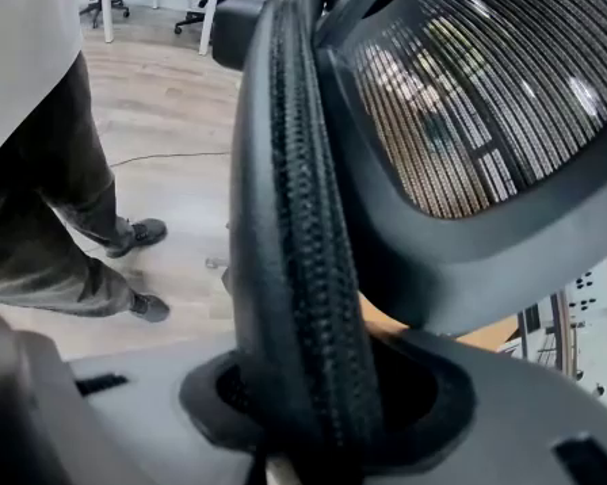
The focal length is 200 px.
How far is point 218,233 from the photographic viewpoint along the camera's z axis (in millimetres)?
1031

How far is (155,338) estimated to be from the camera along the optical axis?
79.4 centimetres

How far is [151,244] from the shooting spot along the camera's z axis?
880 mm

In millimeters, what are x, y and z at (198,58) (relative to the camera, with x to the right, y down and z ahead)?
(-926, -1473, 1233)

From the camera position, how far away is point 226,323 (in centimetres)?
94.5

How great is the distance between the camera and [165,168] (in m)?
0.99

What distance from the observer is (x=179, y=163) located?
102.7 cm

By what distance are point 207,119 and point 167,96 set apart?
1.194 feet

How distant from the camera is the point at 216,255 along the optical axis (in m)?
1.00

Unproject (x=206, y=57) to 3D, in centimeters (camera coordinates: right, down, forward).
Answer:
(-87.6, -151.8, 126.8)

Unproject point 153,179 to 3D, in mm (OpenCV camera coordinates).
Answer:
(-804, -313, 950)

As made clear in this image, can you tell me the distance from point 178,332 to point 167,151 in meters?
0.95

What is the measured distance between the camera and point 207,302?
93.1 cm

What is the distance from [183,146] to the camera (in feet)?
3.46
